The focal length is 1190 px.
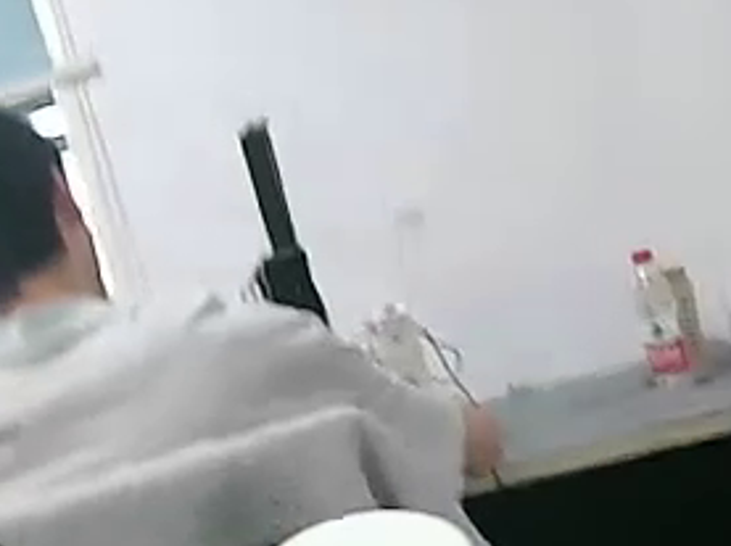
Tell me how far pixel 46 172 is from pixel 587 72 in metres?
1.133

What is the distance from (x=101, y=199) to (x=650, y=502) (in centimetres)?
103.8

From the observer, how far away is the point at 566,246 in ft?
6.264

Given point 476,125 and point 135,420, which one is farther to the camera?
point 476,125

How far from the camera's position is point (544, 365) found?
1.929m

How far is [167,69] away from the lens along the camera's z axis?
2.046 metres

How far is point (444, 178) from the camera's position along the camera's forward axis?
1.951 meters

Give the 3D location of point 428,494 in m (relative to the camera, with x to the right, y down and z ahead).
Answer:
(0.035, 0.123, 0.655)

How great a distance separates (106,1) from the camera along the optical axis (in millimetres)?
2061

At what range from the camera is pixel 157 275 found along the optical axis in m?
2.079

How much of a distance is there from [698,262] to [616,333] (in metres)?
0.173

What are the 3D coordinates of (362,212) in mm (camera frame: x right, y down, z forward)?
(-3, -99, 1984)

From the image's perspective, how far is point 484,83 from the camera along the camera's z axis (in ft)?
6.314

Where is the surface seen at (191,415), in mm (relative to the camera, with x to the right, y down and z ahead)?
(-101, 83, 703)

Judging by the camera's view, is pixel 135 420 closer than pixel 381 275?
Yes

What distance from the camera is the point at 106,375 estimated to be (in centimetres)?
74.4

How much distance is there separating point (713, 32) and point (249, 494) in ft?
4.404

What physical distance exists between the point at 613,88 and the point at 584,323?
1.221 feet

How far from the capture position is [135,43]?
205.7cm

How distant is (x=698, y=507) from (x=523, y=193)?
1.894 ft
